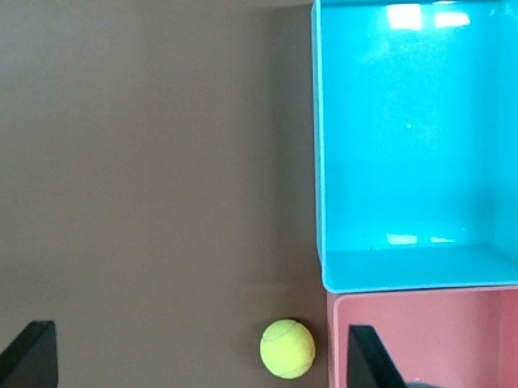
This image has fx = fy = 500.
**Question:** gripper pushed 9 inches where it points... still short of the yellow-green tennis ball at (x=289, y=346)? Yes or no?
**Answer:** yes

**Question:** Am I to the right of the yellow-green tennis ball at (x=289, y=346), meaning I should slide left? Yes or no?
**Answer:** no

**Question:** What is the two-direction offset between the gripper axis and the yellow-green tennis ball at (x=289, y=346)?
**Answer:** right by 2.9 inches / down by 8.2 inches

